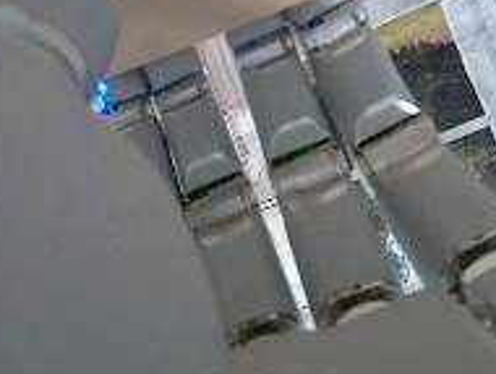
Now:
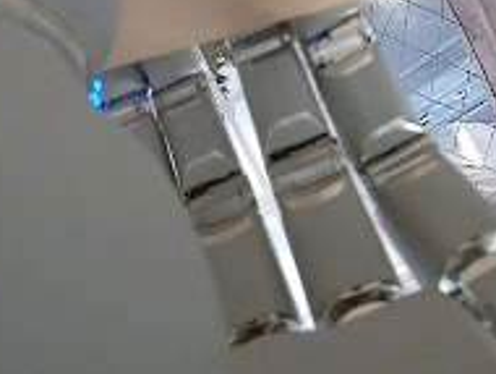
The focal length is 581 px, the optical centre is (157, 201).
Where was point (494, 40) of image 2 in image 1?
out of view
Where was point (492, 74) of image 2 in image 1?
out of view
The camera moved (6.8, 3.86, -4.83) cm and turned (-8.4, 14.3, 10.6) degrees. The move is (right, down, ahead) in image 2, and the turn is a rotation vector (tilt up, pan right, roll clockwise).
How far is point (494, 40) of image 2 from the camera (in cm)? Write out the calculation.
Same point in image 1: out of view, so can't triangulate
Estimated depth ≈ 72.9 cm
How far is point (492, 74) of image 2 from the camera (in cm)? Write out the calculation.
Same point in image 1: out of view, so can't triangulate
Estimated depth ≈ 73.0 cm
